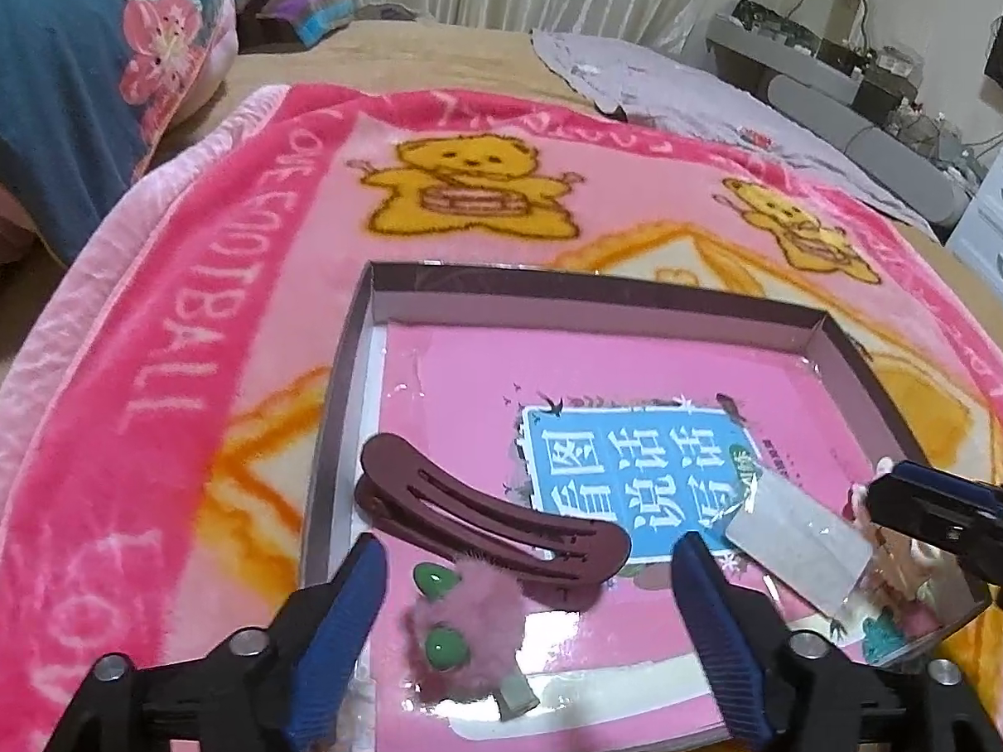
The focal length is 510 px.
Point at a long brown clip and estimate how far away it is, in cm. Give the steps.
Location: (409, 497)
Edge pixels: (363, 473), (613, 574)
Size in the image = sqrt((613 - 363)**2 + (574 - 473)**2) = 270 px
Physical size ~ 9.7 cm
Distance = focal length * physical size / size in the image = 510 * 9.7 / 270 = 18.3 cm
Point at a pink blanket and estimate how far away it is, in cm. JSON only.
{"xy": [128, 508], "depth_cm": 17.0}
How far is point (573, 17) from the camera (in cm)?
198.8
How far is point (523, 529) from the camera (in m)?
0.191
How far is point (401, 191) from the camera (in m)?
0.369
